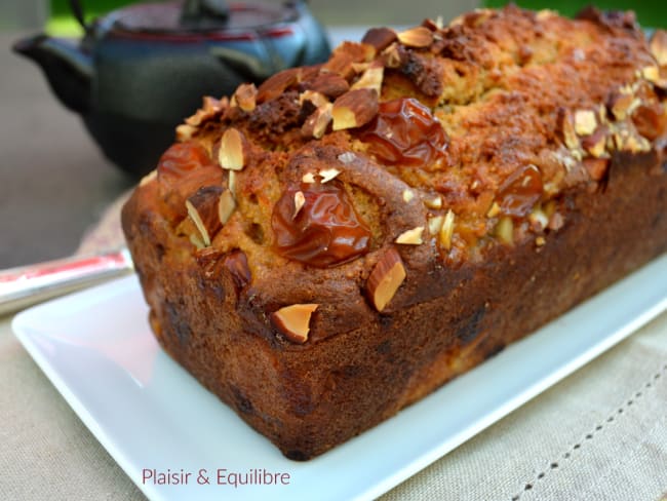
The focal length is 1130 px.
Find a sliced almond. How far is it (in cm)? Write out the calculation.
Position in the image: (386, 279)
Endpoints: (376, 308), (395, 249)
Size in the image = sqrt((395 - 376)**2 + (308 - 249)**2) = 62 px
Actual size ~ 1.7 cm
Distance = focal length * actual size / size in the image = 1130 * 1.7 / 62 = 31.0 cm
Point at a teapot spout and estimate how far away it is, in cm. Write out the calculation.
Position in the image: (61, 68)
Endpoints: (32, 37), (89, 106)
Size in the image = sqrt((89 - 32)**2 + (106 - 37)**2) = 89 px
Actual size ~ 3.8 cm
Distance = focal length * actual size / size in the image = 1130 * 3.8 / 89 = 48.2 cm
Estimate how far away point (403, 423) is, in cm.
32.8
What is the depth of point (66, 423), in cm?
33.1
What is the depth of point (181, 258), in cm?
33.0
